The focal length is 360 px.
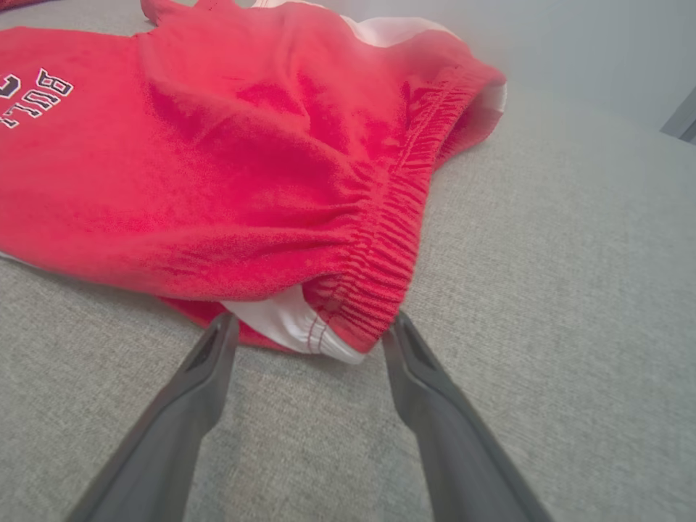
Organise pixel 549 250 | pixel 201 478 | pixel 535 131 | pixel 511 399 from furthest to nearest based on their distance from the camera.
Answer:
pixel 535 131 → pixel 549 250 → pixel 511 399 → pixel 201 478

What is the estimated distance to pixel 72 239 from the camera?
0.127m

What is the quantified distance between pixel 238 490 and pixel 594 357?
140 millimetres

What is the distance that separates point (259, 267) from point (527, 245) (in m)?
0.130

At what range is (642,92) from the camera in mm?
552

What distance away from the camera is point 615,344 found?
15.1cm

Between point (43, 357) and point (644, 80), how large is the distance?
73.1cm

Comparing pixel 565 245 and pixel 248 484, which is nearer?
pixel 248 484

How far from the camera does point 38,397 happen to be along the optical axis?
0.340 ft

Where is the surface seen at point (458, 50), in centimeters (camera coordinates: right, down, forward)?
(5.9, -11.5, 21.0)

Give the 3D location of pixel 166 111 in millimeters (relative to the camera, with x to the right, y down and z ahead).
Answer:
(-91, -76, 175)

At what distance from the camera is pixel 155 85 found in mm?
180

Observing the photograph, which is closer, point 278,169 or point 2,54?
point 278,169

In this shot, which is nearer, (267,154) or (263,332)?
(263,332)

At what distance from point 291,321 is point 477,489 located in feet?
0.222

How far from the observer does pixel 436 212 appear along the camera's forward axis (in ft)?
0.592

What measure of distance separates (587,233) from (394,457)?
0.495ft

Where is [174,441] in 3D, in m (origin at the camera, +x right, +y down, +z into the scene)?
(-0.034, 0.035, 0.063)

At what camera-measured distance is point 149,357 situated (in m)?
0.116

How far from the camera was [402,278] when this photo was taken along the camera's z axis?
0.109m

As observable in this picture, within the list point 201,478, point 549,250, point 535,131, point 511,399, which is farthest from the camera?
point 535,131

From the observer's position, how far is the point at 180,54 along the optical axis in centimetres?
21.3

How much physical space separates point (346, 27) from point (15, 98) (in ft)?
0.695
